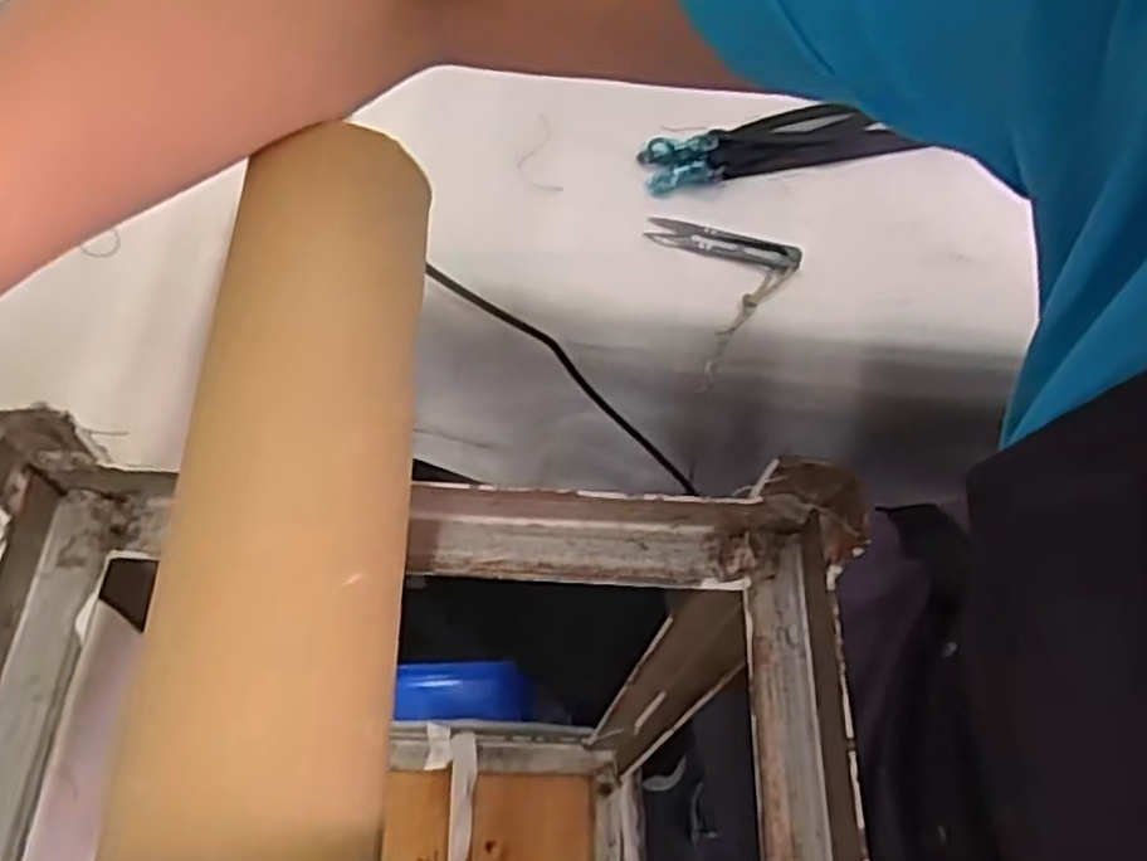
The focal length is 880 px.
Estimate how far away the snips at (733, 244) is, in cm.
59.4
